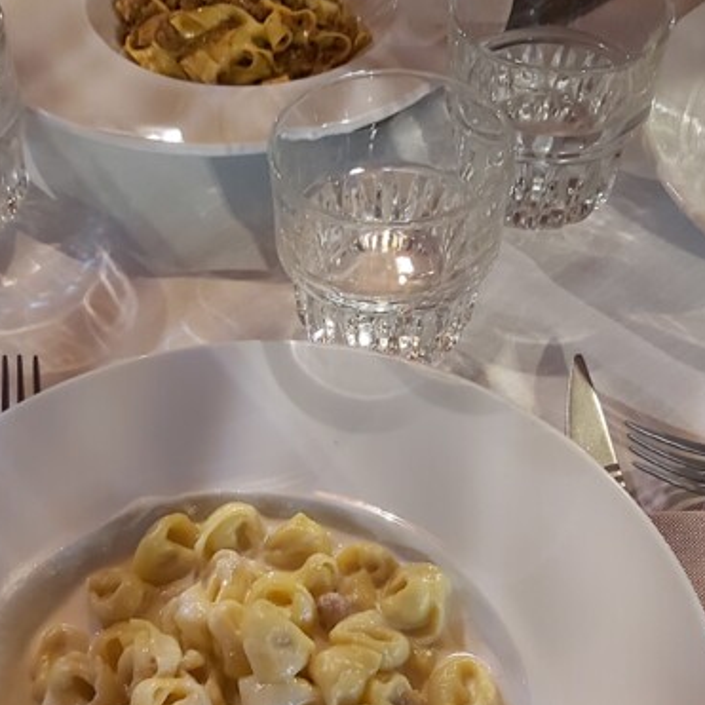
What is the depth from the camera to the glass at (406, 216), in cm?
40.6
